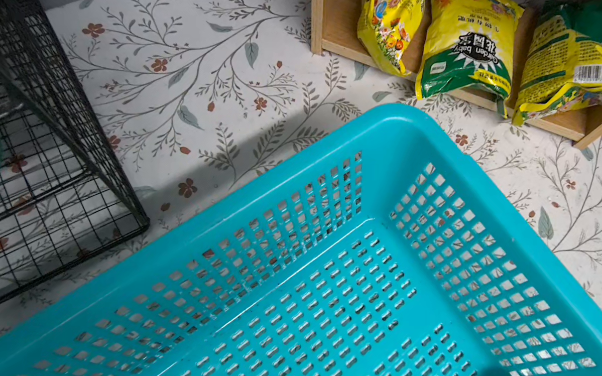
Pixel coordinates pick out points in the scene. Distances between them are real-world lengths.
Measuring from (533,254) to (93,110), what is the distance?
0.392 metres

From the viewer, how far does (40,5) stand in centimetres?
41.3

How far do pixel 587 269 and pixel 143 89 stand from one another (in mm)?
468

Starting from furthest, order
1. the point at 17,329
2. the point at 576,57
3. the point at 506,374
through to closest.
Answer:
the point at 576,57 → the point at 506,374 → the point at 17,329

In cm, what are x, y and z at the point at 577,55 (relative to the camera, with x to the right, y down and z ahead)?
(26.1, -11.8, 29.0)

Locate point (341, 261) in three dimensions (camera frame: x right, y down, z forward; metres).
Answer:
(0.037, 0.062, 0.294)

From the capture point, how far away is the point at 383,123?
0.232 metres

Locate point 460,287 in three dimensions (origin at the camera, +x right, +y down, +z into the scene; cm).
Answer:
(12.9, 7.5, 24.9)

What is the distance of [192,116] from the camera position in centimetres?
36.0

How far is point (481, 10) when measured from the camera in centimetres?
34.6

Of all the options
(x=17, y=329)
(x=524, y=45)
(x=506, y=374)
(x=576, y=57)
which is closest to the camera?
(x=17, y=329)

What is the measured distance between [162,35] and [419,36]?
27.3cm

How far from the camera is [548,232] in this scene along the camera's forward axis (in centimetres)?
30.0

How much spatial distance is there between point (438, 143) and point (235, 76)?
235mm

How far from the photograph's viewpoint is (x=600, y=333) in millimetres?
168

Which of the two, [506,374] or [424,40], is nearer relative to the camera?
[506,374]

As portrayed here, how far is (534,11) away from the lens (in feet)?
1.286

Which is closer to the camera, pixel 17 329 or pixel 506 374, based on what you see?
pixel 17 329

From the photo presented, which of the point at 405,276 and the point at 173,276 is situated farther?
the point at 405,276

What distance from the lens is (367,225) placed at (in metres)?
0.304

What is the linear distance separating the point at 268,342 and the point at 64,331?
5.30 inches

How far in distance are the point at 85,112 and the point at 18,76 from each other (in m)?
0.169

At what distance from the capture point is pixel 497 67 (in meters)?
0.315
